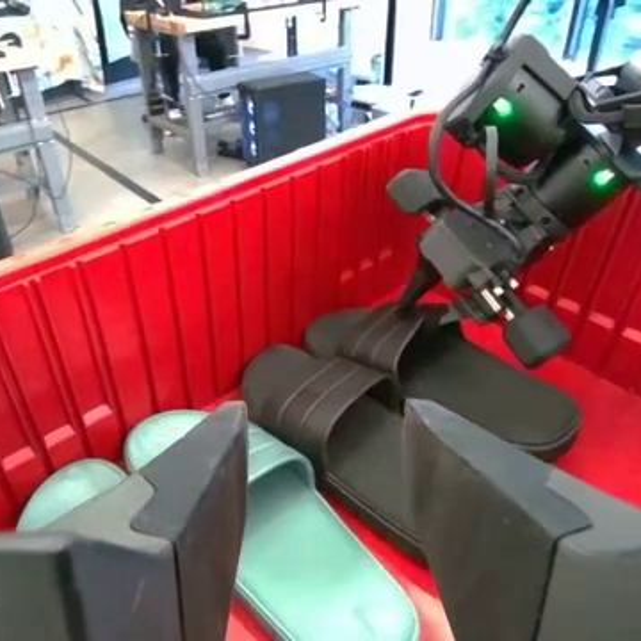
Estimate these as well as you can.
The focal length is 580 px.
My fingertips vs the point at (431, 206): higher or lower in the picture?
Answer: lower
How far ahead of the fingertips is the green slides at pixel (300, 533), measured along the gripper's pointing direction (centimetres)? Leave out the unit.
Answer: 23.5
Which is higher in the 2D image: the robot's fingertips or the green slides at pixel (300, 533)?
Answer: the robot's fingertips
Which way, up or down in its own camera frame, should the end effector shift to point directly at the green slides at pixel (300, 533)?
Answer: down
